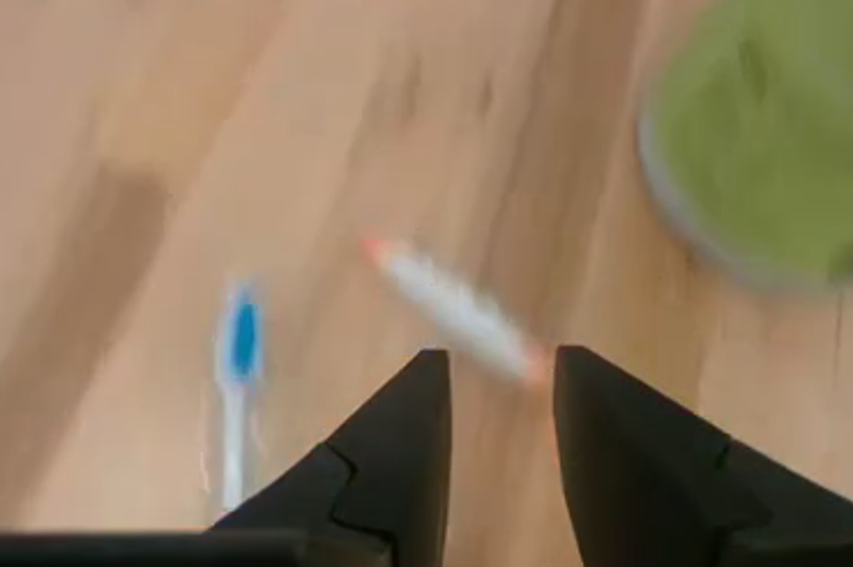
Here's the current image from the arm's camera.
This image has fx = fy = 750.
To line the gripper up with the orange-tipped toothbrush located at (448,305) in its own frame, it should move 8 mm to the left and 43 mm down.
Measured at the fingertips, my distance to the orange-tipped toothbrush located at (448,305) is 128 mm.
